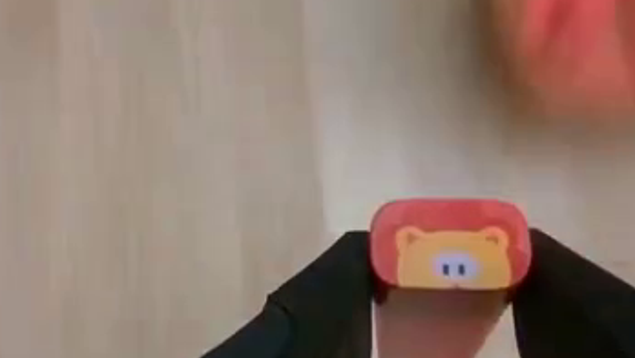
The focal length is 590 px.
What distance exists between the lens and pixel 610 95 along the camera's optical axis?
0.282 metres

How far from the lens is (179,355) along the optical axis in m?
0.303

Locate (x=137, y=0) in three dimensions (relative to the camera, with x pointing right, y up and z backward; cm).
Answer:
(-9.5, 9.6, -32.5)

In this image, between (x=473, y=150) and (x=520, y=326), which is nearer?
(x=520, y=326)

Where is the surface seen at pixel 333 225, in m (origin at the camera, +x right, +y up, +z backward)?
(0.009, -0.024, -0.309)

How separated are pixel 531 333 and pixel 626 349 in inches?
0.92

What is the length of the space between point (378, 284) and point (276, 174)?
224 mm

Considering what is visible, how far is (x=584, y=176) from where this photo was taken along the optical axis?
0.308 metres

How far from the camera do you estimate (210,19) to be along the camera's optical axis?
323mm

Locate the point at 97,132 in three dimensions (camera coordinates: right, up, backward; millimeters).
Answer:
(-112, 24, -317)

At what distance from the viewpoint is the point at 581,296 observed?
0.075m

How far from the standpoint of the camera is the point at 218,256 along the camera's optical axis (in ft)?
1.012

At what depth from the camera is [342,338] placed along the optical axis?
0.067 m

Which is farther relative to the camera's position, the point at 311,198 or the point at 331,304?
the point at 311,198

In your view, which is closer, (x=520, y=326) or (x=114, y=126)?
(x=520, y=326)

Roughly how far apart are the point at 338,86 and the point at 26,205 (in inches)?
6.64

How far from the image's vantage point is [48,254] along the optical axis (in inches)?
12.22

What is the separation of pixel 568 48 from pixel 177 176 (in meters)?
0.211

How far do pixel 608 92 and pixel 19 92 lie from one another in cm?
30.2

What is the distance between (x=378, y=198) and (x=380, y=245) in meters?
0.220

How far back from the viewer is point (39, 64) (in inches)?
12.67
